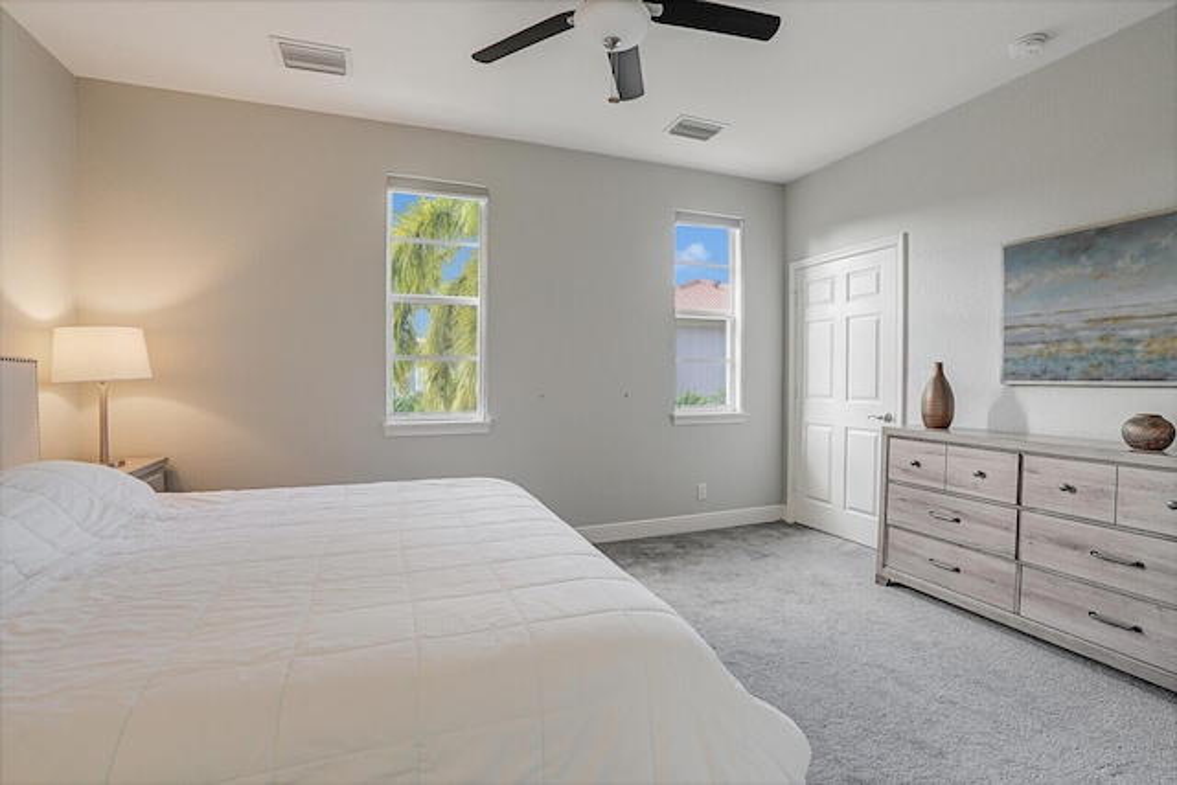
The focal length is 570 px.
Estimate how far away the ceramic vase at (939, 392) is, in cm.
319.7
